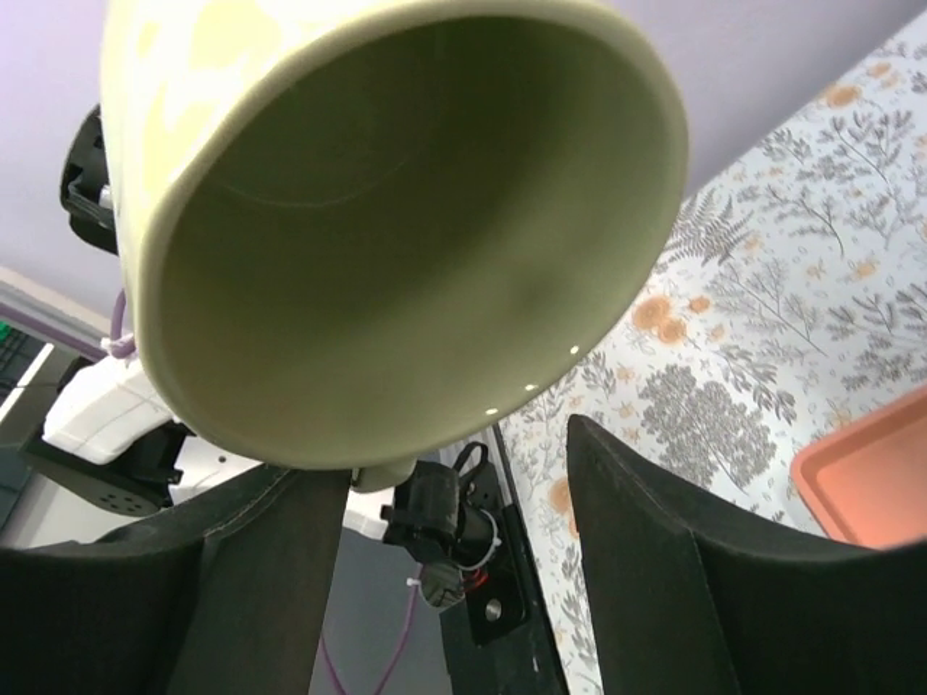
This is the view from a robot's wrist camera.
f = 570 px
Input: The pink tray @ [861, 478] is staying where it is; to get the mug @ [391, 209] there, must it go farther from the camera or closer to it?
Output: Farther.
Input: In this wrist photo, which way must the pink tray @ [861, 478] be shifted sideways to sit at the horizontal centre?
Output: Left.
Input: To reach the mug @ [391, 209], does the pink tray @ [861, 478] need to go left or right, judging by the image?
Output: Left.
